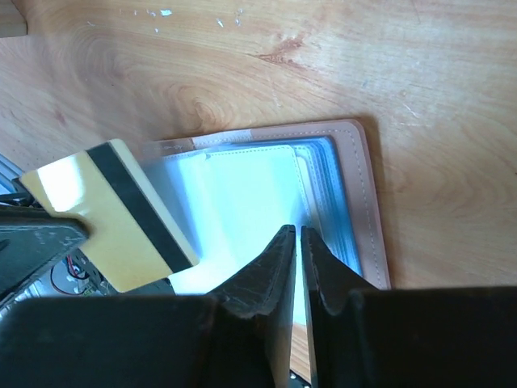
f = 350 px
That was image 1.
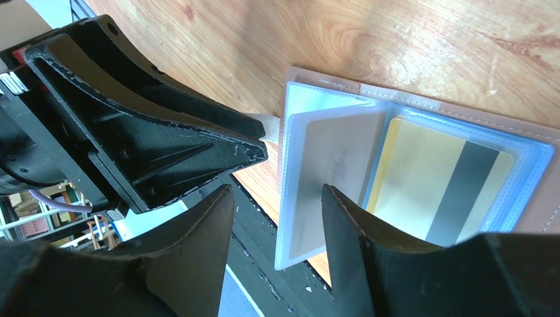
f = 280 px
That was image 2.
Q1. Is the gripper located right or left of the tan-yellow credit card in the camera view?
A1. left

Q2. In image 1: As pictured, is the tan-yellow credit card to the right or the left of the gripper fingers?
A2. left

